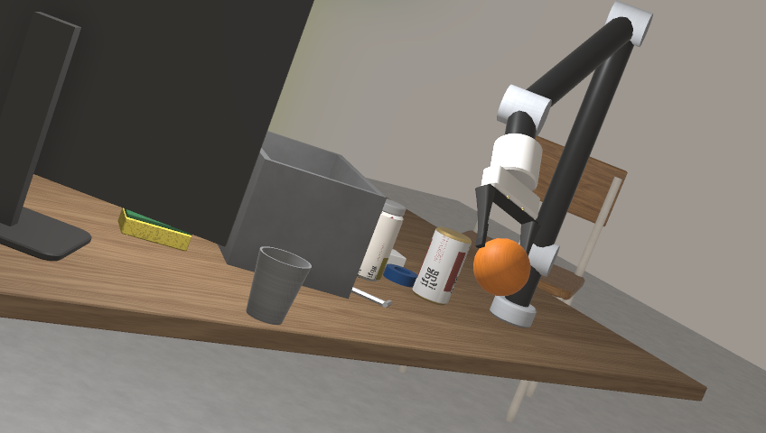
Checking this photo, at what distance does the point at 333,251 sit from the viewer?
5.952 feet

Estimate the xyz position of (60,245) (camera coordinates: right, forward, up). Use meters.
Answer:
(-0.414, 1.521, -0.038)

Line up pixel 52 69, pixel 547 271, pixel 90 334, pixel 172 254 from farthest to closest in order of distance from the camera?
pixel 90 334, pixel 547 271, pixel 172 254, pixel 52 69

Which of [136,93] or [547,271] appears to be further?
[547,271]

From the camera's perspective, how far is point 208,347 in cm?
339.2

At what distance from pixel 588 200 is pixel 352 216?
2.350 meters

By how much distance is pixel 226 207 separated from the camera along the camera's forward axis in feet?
5.015

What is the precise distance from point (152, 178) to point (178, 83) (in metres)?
0.127

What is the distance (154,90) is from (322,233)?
0.399 meters

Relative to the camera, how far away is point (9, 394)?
8.566ft

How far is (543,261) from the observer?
2.069 m

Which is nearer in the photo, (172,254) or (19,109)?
(19,109)

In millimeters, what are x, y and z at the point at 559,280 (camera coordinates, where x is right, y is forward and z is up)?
(567, 3812, -207)

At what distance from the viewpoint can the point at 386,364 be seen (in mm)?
3869

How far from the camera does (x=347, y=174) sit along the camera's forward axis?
1990mm

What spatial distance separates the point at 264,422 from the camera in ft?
9.840

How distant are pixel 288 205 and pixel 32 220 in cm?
37.9
